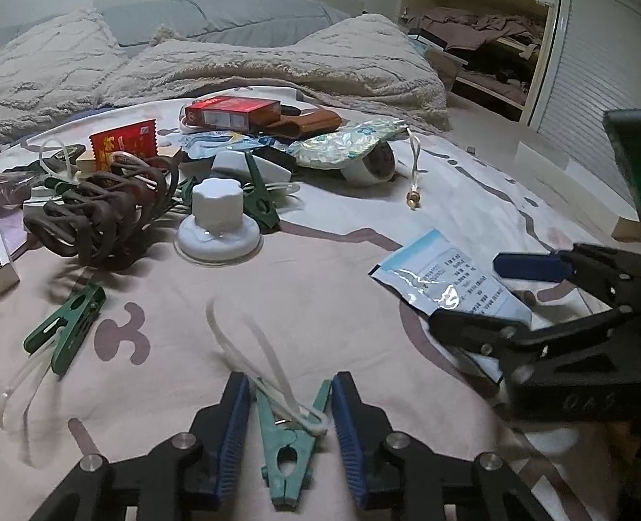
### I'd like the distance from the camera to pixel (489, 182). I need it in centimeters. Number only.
35.0

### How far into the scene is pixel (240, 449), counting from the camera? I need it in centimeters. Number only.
8.6

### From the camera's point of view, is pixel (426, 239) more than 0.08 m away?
Yes.

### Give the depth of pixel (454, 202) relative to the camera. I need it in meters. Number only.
0.281

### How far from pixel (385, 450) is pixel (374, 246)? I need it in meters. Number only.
0.144

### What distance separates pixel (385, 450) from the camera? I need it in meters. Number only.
0.071

